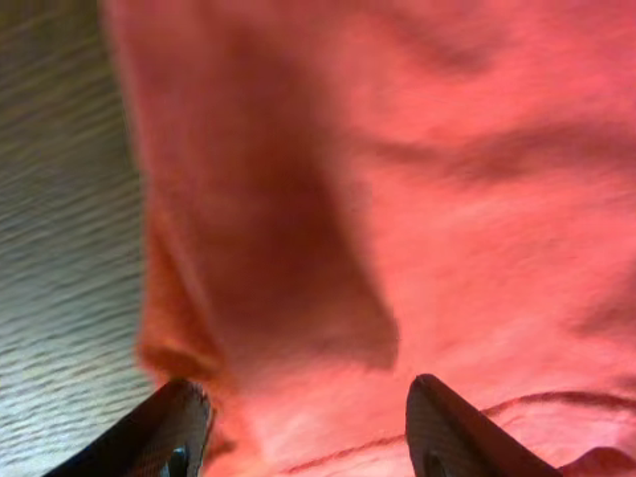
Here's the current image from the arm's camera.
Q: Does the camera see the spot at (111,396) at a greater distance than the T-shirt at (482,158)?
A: Yep.
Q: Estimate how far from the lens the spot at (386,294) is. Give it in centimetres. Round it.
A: Around 10 cm.
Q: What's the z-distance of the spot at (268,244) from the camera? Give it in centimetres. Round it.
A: Around 9 cm.
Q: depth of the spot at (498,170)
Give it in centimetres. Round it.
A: Around 9 cm.
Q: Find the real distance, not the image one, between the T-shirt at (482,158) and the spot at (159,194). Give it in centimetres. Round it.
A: Around 7 cm.
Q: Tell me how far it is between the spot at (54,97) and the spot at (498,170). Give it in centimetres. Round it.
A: Around 9 cm.
